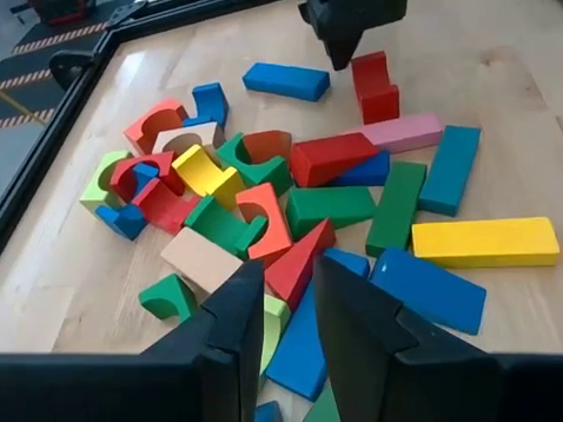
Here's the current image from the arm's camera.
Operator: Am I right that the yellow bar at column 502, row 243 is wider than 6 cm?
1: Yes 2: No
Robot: 2: No
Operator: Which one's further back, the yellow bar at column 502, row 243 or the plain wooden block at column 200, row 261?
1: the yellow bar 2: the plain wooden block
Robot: 2: the plain wooden block
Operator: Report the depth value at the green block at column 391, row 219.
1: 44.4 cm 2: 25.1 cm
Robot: 2: 25.1 cm
